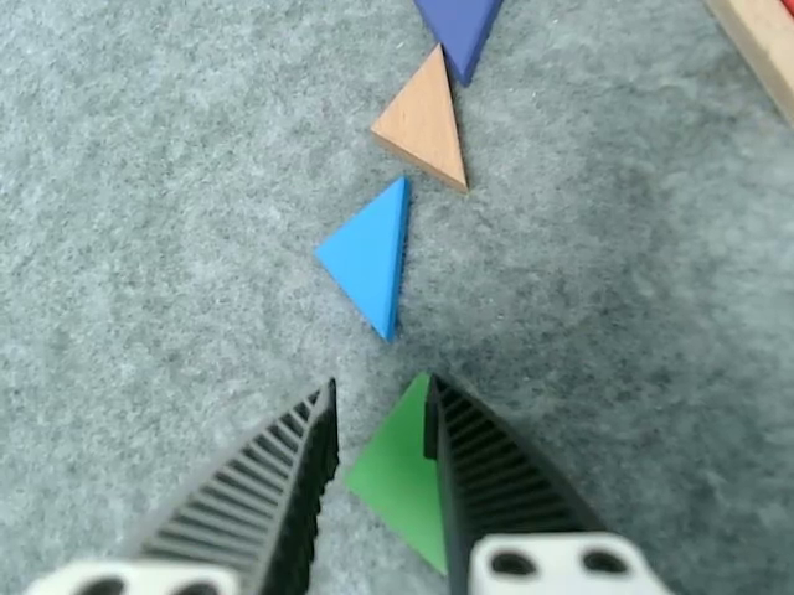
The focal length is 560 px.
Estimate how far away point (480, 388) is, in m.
0.133
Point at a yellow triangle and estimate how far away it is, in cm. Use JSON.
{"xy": [417, 127], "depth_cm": 14.4}
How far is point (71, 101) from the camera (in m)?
0.190
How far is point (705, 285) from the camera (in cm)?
12.3
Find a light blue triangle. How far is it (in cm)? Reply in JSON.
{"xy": [362, 254], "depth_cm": 14.3}
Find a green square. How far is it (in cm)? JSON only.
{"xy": [392, 476], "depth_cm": 12.6}
